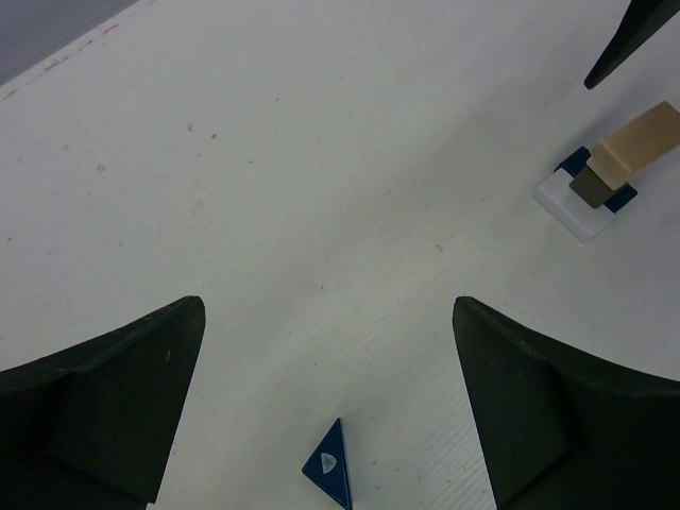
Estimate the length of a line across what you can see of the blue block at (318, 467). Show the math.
True size: about 3.0 cm
Edge pixels: (301, 470), (347, 463)
Size in pixels = sqrt((347 - 301)^2 + (470 - 463)^2) = 47 px
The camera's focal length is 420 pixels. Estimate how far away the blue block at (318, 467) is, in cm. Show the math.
Distance = focal length * true size / size in pixels = 420 * 3.0 / 47 = 26.8 cm
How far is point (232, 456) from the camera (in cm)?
29.5
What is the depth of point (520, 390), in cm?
9.5
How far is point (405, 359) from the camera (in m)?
0.31
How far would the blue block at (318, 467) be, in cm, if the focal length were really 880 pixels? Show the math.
Distance = focal length * true size / size in pixels = 880 * 3.0 / 47 = 56.2 cm
